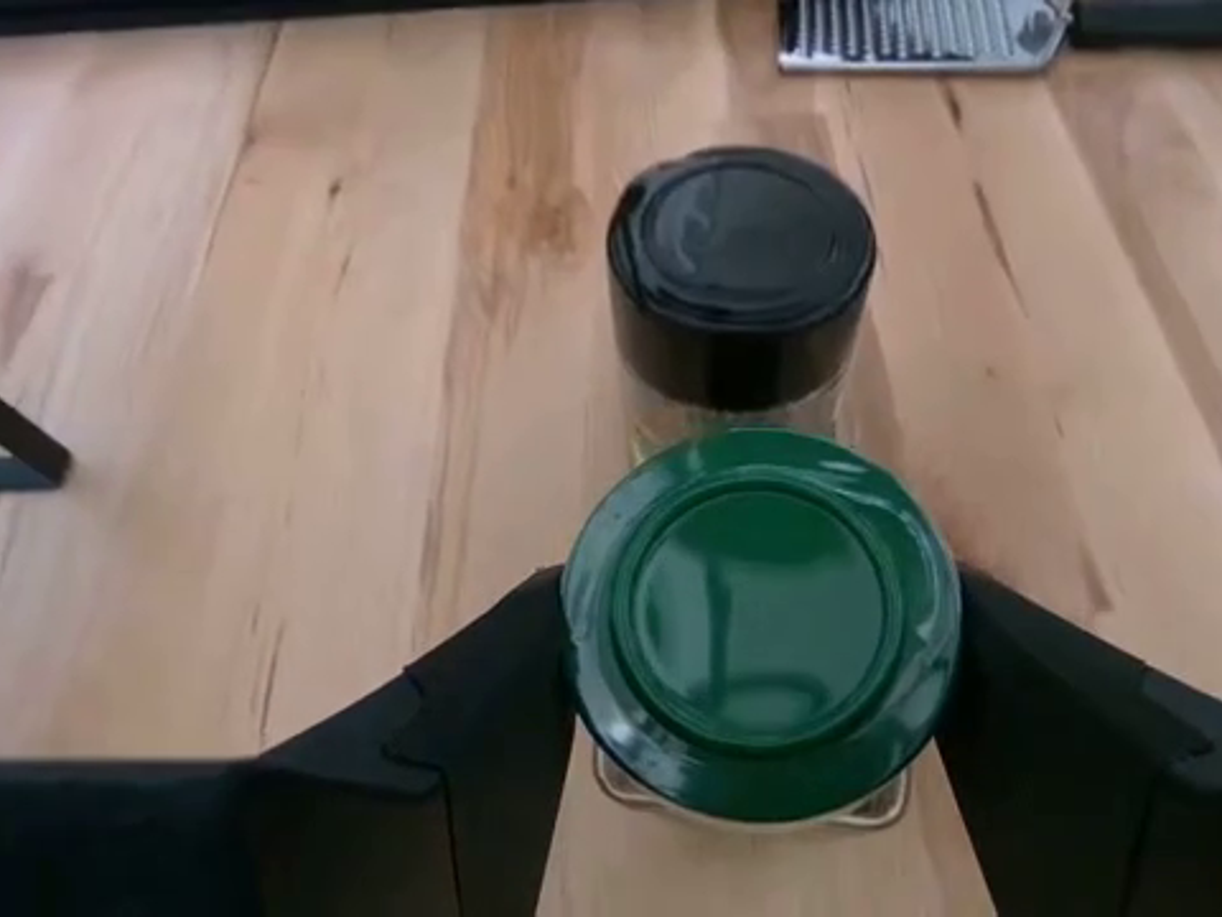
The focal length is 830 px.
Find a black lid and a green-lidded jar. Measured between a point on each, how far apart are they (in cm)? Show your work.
Black lid: pixel (744, 240), depth ≈ 13.4 cm
Green-lidded jar: pixel (759, 584), depth ≈ 8.9 cm
Difference across the image ≈ 4.9 cm
Depth difference = 13.4 - 8.9 = 4.5 cm
Straight-line distance = √(difference across the image² + depth difference²) = √(4.9² + 4.5²) = 6.7 cm
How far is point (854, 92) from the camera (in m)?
0.319
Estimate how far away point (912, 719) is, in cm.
8.2
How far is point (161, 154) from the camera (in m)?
0.313
